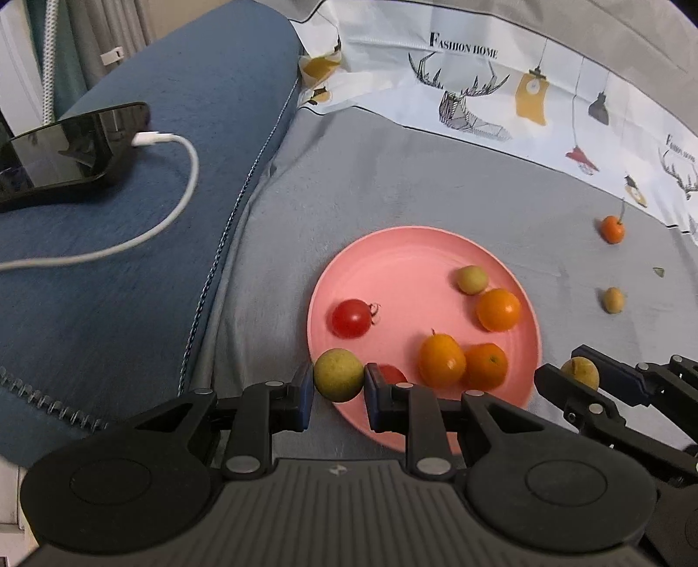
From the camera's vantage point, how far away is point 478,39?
387 mm

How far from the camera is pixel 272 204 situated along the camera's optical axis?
29.9 cm

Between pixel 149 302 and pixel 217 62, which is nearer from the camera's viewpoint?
pixel 149 302

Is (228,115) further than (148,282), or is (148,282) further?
(228,115)

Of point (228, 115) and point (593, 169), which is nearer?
point (228, 115)

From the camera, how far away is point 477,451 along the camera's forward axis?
0.073m

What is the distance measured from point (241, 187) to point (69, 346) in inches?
8.45

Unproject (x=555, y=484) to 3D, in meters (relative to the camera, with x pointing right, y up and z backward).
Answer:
(0.043, -0.039, -0.046)

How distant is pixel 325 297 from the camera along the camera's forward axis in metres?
0.256

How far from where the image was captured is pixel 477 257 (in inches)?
11.14

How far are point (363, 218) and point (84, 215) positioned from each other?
0.248m

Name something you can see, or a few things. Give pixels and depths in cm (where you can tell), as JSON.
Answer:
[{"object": "yellow-green fruit", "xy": [339, 380], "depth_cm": 12.8}, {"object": "black phone", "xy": [66, 153]}]

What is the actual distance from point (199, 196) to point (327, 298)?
125mm

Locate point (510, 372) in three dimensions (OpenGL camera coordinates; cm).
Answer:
(14.3, -6.8, -24.2)

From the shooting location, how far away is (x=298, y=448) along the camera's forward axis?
0.210 meters

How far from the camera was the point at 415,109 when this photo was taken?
43.1cm

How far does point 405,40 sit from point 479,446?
0.590m

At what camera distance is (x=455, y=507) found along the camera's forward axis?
4.6cm
